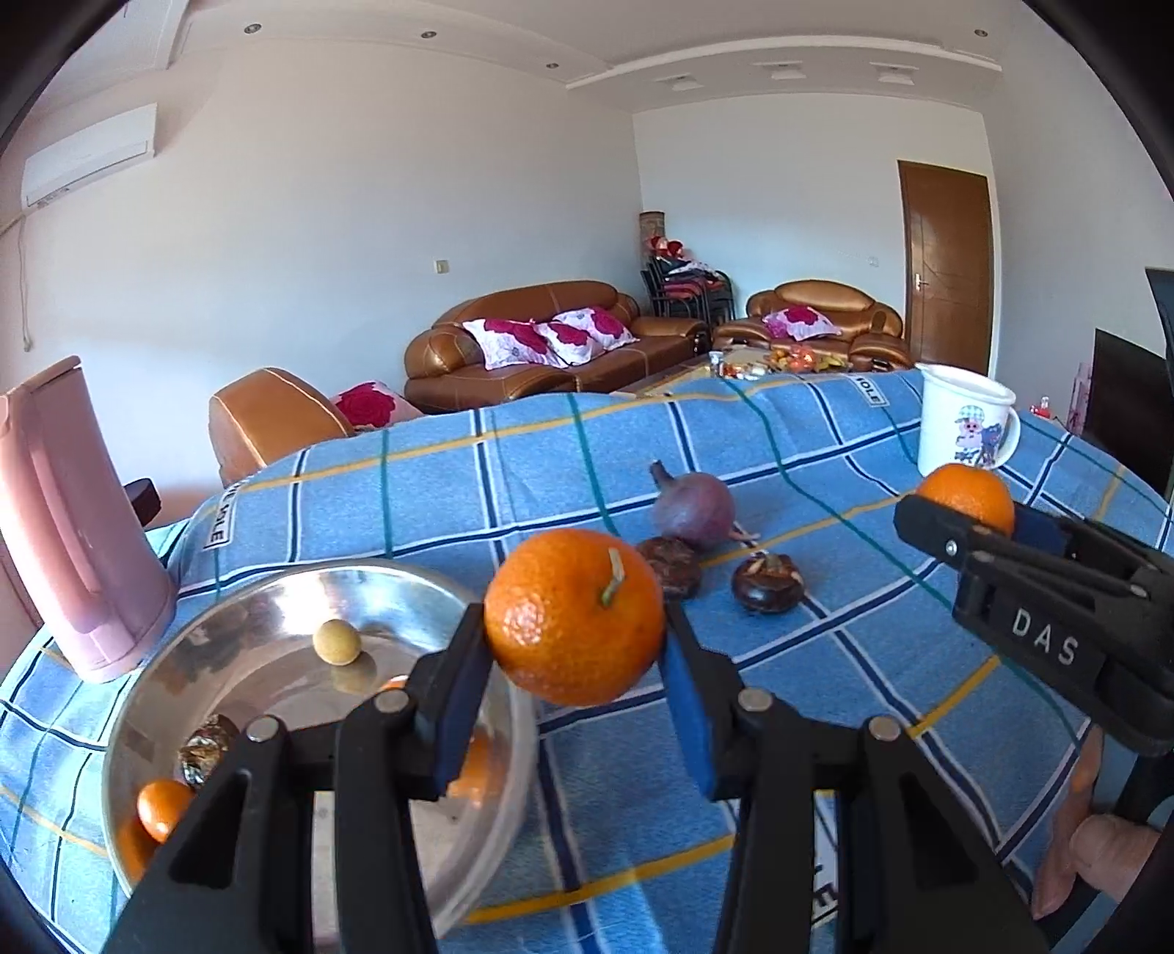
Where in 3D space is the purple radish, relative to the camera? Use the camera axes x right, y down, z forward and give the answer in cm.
7.0, 0.2, 25.4
